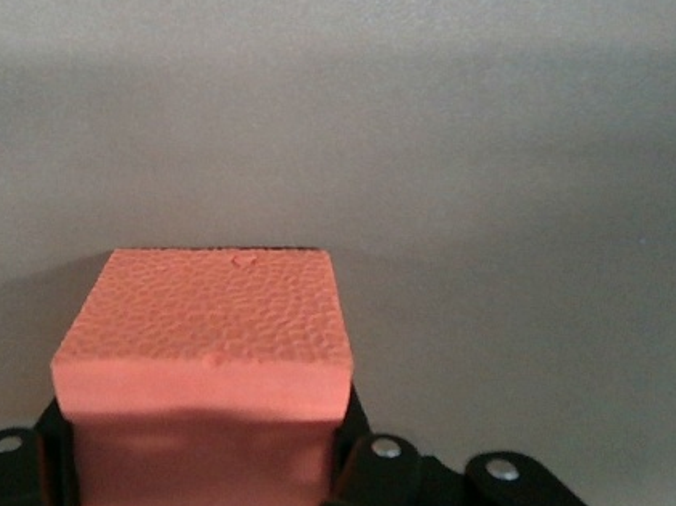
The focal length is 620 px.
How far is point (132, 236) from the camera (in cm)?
17.4
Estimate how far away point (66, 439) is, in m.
0.124
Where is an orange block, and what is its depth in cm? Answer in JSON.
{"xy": [203, 360], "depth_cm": 11.7}
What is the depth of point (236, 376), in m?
0.117
